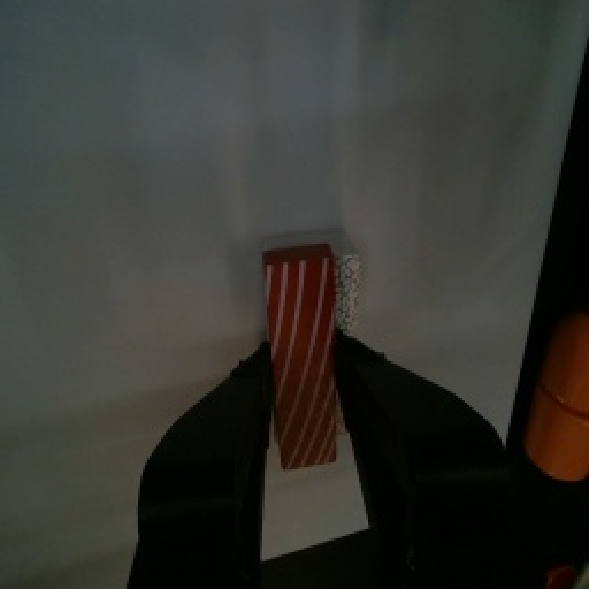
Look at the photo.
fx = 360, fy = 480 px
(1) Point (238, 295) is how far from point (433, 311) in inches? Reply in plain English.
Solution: The real-world distance between point (433, 311) and point (238, 295) is approximately 3 inches.
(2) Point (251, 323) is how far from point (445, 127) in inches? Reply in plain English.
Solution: The real-world distance between point (445, 127) and point (251, 323) is approximately 4 inches.
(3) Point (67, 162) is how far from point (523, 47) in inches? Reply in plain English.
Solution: The real-world distance between point (523, 47) and point (67, 162) is approximately 6 inches.
